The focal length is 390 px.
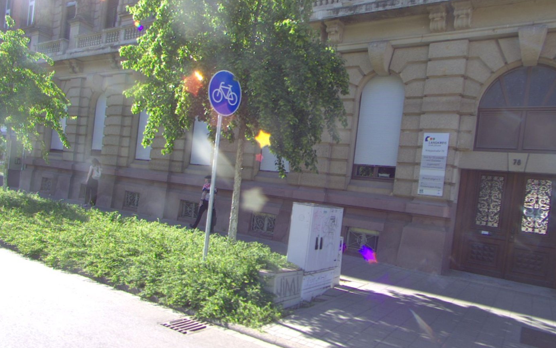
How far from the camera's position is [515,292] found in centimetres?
785

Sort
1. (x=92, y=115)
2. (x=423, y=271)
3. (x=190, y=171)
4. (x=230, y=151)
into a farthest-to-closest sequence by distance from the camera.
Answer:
(x=92, y=115) > (x=190, y=171) > (x=230, y=151) > (x=423, y=271)

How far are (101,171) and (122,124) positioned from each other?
2091 millimetres

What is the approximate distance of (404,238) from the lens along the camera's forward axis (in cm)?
958

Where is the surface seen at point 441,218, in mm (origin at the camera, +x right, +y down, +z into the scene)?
(3958, 1038, 9224)

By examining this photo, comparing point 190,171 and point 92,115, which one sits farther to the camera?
point 92,115

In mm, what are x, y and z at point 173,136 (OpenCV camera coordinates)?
(-1796, -617, 6965)

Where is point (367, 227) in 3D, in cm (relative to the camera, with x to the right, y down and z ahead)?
(240, 137, 1031)

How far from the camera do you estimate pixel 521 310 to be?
6.37 meters

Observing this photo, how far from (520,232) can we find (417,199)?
7.96 ft

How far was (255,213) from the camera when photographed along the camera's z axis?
1271cm

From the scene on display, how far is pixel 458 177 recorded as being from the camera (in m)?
9.38

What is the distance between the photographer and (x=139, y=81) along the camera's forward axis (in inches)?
296

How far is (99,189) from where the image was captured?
16852mm

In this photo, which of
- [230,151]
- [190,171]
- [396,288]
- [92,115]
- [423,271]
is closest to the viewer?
[396,288]

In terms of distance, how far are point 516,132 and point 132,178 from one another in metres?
13.7

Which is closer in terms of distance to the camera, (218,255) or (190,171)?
(218,255)

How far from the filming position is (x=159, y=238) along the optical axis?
707 cm

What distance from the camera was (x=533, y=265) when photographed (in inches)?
338

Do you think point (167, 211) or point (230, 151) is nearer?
point (230, 151)

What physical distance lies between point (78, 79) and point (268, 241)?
13213 millimetres

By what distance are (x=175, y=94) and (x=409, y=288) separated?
5433 millimetres

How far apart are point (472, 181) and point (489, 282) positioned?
2378 mm
